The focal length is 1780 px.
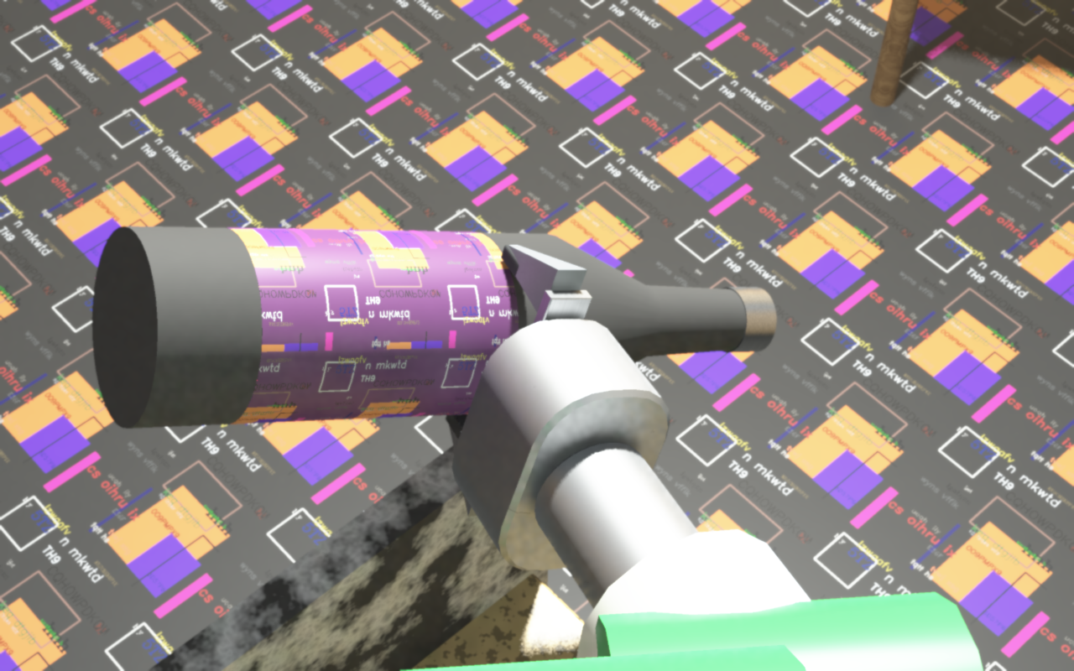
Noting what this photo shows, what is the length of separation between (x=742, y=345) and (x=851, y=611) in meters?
0.256

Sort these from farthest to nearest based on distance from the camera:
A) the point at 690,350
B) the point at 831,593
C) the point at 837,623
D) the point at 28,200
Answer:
1. the point at 28,200
2. the point at 831,593
3. the point at 690,350
4. the point at 837,623

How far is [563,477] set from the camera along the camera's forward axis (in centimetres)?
65.0

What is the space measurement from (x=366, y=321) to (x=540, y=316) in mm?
67

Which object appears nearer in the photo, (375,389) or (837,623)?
(837,623)

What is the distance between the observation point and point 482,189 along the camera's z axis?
192.2 cm

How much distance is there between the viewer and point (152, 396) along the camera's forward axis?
25.32 inches

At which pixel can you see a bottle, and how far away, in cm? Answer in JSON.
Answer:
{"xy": [353, 320], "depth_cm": 67.5}

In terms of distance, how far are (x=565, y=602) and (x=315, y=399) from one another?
0.971 metres

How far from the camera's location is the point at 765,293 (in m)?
0.816

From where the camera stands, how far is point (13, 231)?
1876 millimetres

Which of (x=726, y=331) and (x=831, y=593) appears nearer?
(x=726, y=331)

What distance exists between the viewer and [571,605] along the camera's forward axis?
161.7cm

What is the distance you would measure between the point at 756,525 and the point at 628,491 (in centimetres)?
105.6

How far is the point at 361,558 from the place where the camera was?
2.455 feet

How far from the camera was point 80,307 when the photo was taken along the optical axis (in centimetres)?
181.7

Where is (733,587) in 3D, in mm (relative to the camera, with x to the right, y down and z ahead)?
(64, 82, 581)

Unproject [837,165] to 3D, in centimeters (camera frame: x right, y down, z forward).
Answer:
(33.0, -18.7, 195.1)
